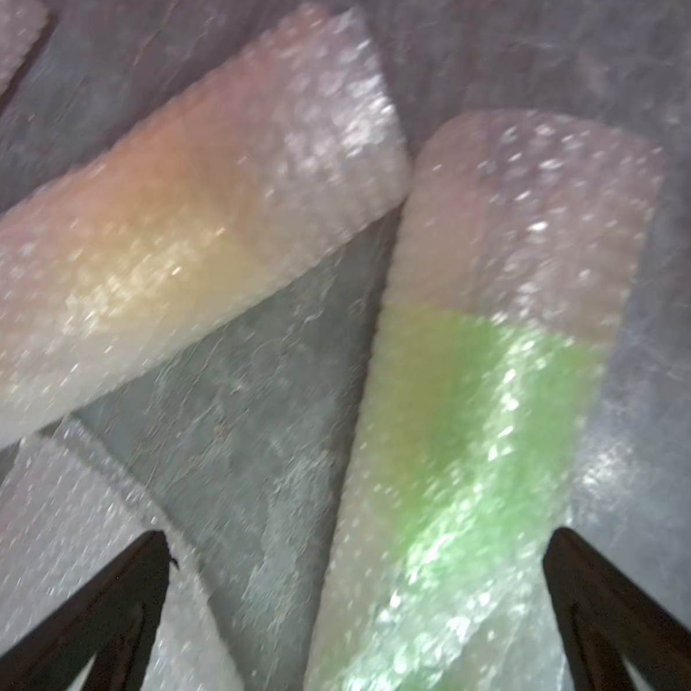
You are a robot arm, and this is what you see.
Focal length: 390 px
How far forward, along the gripper's axis, is the green roll at <464, 446> from the tips of the jaws? Measure in mm. No need to be exact.
Answer: approx. 44 millimetres
How far is the green roll at <464, 446> laterally from where the fingertips are? Measure in mm. No need to be exact.
Answer: 39 millimetres right
